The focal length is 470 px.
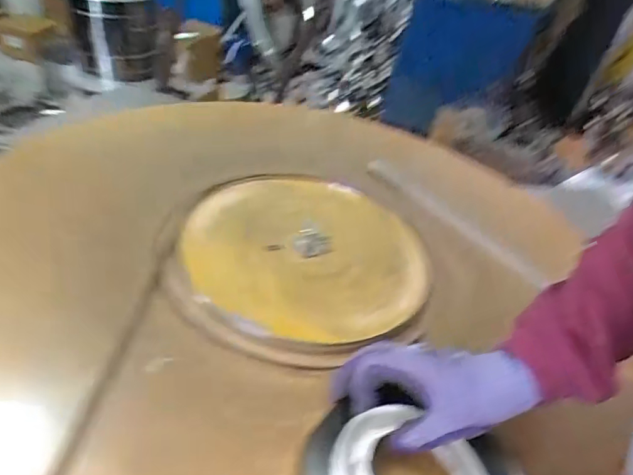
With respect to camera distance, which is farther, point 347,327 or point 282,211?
point 282,211

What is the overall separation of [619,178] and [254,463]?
185.7 cm

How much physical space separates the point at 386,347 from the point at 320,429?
8.8 centimetres

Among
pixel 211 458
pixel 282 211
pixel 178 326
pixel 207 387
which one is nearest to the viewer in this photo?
pixel 211 458

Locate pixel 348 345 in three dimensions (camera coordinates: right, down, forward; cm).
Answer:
(3.0, 10.5, 45.6)

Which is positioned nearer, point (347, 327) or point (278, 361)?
point (278, 361)

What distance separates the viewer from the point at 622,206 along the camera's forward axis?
173.4 cm

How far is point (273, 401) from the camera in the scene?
0.41 metres

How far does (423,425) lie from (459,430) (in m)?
0.03

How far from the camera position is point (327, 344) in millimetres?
453

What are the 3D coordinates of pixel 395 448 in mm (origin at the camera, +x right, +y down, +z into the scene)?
(62, 167, 367)

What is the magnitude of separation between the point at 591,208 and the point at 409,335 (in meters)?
1.58

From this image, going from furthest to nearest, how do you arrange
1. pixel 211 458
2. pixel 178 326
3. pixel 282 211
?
pixel 282 211
pixel 178 326
pixel 211 458

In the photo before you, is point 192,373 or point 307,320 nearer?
point 192,373

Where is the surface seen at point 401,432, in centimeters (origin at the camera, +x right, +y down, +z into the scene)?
(6.7, 15.5, 37.0)

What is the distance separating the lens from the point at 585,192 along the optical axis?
5.748 ft

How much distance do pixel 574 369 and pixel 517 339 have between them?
4.4 centimetres

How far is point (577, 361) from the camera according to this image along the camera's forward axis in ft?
1.19

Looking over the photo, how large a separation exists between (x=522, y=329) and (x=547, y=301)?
1.29 inches

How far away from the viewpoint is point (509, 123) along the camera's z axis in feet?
8.59

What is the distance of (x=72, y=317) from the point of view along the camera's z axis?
52.1 cm

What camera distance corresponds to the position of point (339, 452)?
36.2 centimetres

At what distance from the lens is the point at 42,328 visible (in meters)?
0.51
